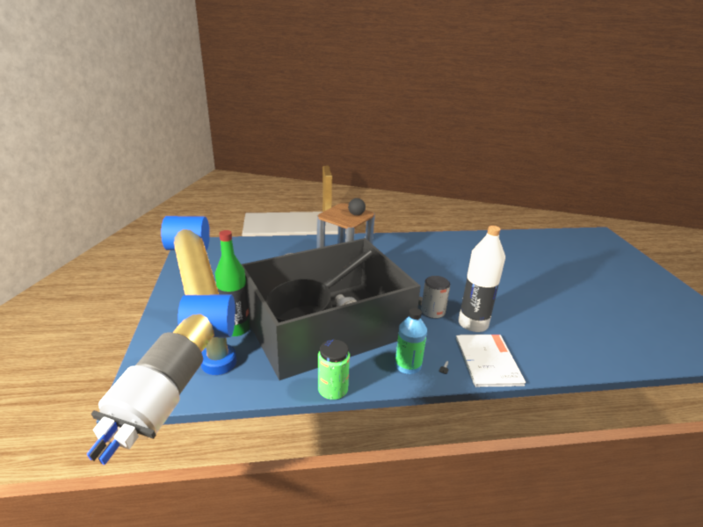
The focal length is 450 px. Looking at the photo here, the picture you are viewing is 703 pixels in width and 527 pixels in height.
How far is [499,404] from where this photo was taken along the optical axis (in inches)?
90.64

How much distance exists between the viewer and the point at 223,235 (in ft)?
3.674

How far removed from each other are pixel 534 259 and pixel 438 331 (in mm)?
620

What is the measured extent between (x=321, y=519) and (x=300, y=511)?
0.044 meters

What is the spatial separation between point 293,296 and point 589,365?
32.10 inches

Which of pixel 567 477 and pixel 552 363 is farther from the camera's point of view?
pixel 552 363

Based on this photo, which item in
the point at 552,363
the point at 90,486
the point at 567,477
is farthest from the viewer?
the point at 552,363

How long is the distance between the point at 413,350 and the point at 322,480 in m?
0.478

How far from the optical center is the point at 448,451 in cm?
70.9

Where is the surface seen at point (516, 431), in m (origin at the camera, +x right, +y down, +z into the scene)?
(0.784, 0.801, 2.160)

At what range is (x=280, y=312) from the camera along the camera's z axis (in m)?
1.253

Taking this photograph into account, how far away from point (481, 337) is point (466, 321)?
0.065m

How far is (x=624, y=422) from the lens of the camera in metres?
2.231

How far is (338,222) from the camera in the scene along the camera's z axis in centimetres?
142.2

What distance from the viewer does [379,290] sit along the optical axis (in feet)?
4.571

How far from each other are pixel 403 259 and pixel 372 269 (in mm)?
285

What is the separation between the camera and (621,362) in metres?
1.222

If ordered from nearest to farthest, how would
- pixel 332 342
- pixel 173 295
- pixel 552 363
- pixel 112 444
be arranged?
pixel 112 444 → pixel 332 342 → pixel 552 363 → pixel 173 295

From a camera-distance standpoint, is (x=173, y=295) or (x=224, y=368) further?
(x=173, y=295)

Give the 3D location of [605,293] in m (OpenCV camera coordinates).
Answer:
(0.844, 0.101, 1.512)

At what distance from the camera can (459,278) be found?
5.110ft

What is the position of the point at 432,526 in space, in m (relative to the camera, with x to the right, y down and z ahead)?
(0.144, 0.465, 0.802)

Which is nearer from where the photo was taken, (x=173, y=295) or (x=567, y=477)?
(x=567, y=477)
